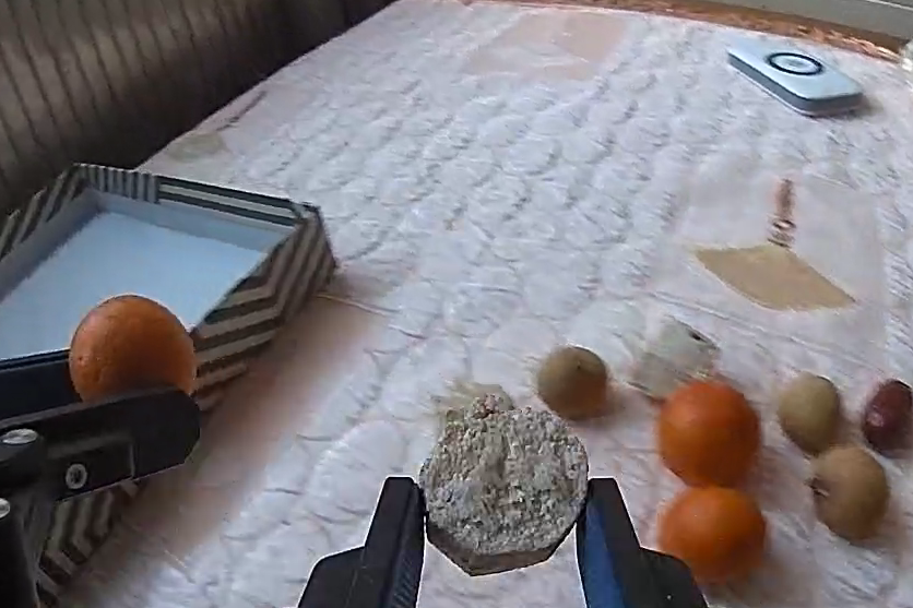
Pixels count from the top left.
Planning a pinch grasp: is the pale rough chunk at column 502, row 478 narrower than the 0.067 meters finger gap?
yes
Is the striped box nearer the camera than the quilted bedspread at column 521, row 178, or is it the reverse?
the striped box
